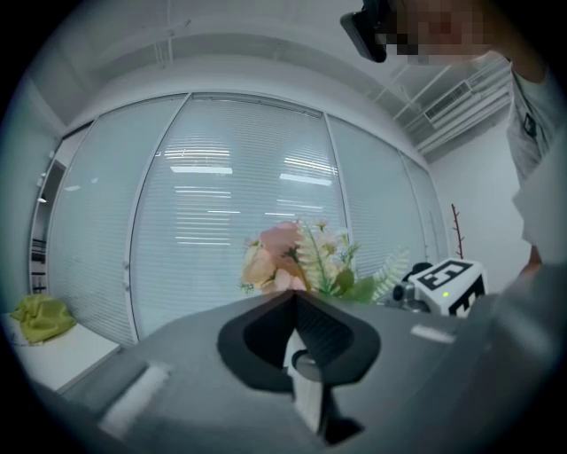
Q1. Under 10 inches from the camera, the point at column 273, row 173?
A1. no

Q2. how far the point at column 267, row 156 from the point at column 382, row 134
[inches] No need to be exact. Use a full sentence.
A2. In the real scene, the point at column 267, row 156 and the point at column 382, row 134 are separated by 60 inches, point to point.

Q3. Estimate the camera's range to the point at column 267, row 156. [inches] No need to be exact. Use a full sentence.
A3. The estimated depth of the point at column 267, row 156 from the camera is 28 inches.

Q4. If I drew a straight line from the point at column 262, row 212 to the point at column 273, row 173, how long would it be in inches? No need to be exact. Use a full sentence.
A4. The distance separating the point at column 262, row 212 and the point at column 273, row 173 is roughly 9 inches.

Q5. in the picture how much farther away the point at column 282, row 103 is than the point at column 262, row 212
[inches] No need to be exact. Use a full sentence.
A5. Relative to the camera, the point at column 282, row 103 is deeper than the point at column 262, row 212 by 9 inches.

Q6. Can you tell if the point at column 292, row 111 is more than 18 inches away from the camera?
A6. yes

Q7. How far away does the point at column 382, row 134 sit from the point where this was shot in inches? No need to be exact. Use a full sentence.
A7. The camera is separated from the point at column 382, row 134 by 48 inches.

